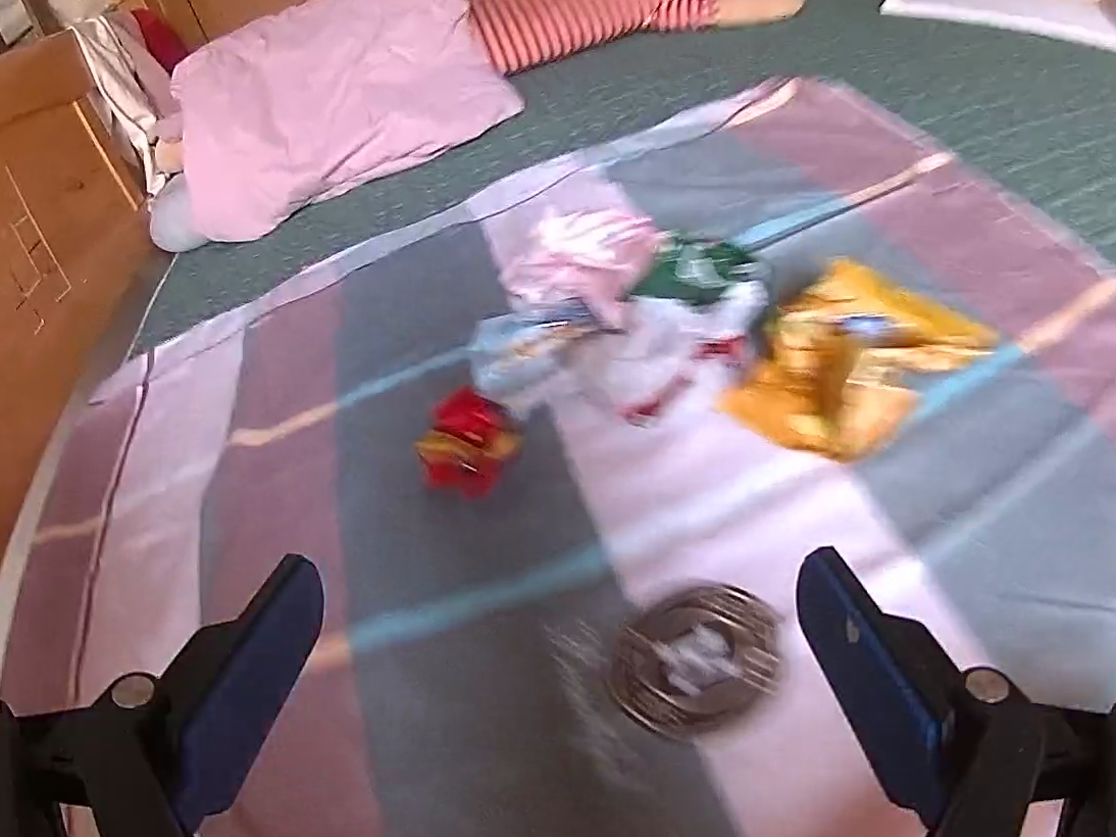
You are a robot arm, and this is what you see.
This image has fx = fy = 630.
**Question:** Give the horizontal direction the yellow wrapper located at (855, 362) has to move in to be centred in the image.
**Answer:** left

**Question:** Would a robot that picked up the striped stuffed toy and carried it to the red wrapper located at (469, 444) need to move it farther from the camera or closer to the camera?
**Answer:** closer

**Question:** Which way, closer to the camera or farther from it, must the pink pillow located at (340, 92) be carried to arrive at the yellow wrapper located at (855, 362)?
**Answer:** closer

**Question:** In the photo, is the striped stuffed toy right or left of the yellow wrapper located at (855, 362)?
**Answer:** left

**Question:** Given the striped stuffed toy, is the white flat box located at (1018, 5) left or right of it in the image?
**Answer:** right

